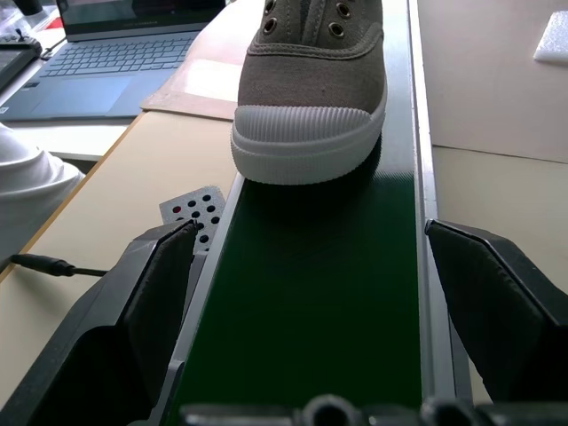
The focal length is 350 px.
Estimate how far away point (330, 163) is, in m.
0.154
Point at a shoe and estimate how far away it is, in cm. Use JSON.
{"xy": [311, 111], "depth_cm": 14.7}
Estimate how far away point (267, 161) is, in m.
0.155
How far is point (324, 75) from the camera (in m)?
0.155
